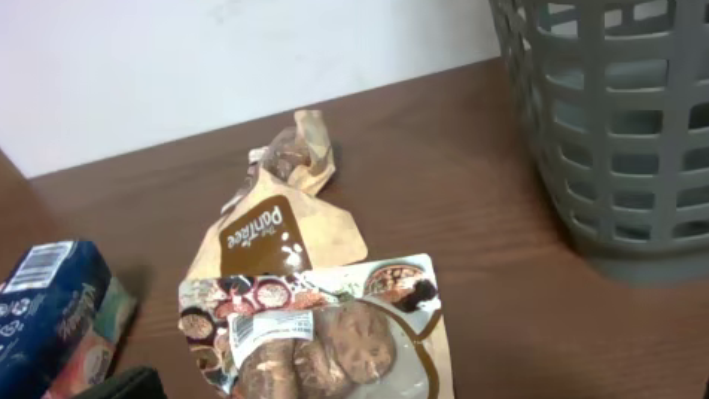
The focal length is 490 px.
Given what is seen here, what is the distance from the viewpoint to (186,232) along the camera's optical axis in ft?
1.57

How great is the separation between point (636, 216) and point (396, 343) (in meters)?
0.15

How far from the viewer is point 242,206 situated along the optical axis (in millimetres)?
397

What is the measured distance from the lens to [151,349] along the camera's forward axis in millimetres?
362

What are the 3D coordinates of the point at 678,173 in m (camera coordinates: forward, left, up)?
(0.206, -0.146, 0.012)

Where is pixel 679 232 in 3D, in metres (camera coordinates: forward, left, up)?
(0.240, -0.172, -0.017)

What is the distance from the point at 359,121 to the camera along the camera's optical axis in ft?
1.84

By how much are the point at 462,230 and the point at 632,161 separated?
157mm

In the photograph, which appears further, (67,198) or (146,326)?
(67,198)

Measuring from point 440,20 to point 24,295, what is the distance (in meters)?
0.49

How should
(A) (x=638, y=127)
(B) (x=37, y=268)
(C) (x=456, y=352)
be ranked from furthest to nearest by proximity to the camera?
1. (B) (x=37, y=268)
2. (C) (x=456, y=352)
3. (A) (x=638, y=127)

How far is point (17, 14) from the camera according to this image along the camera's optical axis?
602 mm

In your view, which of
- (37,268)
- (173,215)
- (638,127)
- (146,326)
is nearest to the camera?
(638,127)

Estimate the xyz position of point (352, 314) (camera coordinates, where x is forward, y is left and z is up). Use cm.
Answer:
(27.6, 0.1, -6.6)

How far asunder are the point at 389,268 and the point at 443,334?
54 mm

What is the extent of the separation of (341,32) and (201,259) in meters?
0.33

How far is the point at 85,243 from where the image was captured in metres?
0.37

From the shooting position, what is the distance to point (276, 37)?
0.60 meters

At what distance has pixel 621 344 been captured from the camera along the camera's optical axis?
0.25m

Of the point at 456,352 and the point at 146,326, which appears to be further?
the point at 146,326

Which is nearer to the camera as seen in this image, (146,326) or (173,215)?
(146,326)

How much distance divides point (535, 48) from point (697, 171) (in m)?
0.09

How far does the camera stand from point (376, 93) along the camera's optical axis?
0.61 m
